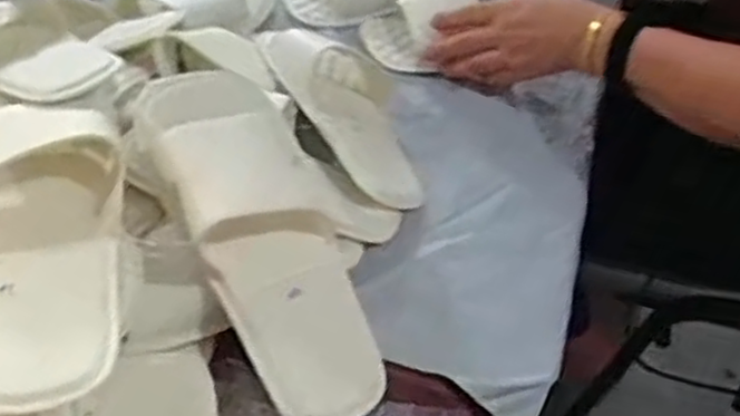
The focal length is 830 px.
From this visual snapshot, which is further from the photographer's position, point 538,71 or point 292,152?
point 538,71

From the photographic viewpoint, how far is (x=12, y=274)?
1.701ft

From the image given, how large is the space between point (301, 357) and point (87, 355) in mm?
146

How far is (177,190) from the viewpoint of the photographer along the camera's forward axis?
56.4 centimetres

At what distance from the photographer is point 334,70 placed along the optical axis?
2.505 feet

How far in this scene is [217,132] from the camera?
1.924 ft

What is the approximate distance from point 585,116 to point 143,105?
15.62 inches

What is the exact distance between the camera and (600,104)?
2.436 feet

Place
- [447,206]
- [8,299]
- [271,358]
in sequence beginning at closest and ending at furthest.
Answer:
[8,299]
[271,358]
[447,206]

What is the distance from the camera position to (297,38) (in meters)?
0.740

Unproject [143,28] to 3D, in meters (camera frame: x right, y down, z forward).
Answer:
(-0.203, -0.160, 0.745)

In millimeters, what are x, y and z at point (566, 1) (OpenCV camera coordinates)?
(172, -180, 722)

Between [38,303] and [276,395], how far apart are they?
16.4 centimetres

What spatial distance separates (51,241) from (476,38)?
0.410m

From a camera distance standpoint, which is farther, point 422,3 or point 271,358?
point 422,3

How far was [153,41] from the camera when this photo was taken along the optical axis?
0.713m

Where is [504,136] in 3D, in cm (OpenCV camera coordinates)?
(12.3, -6.5, 75.7)

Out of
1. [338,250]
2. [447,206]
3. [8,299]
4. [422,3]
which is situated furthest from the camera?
[422,3]

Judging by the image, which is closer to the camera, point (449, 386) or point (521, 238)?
point (449, 386)

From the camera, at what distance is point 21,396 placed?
471 mm

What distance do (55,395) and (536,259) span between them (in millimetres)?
386

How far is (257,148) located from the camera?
1.985ft
